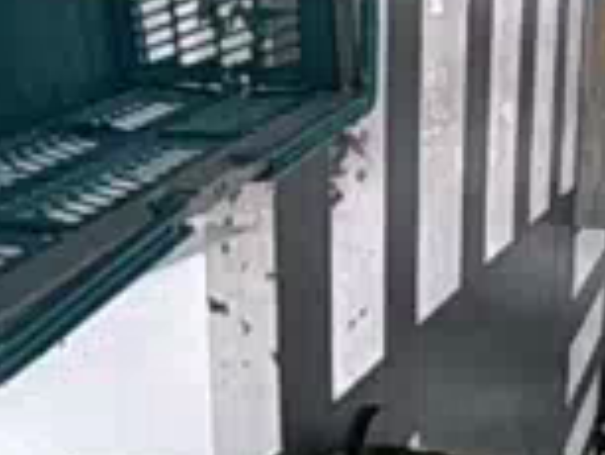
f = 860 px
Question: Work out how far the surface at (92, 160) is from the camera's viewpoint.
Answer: 0.44 m.

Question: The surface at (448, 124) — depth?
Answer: 3.41 m.

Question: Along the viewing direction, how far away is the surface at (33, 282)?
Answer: 0.30 m.

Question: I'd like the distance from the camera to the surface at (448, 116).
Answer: 3.40 m.

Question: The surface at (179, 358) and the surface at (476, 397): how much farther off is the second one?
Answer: 3.64 m.

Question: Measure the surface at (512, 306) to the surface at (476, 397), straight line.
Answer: 0.69 m.

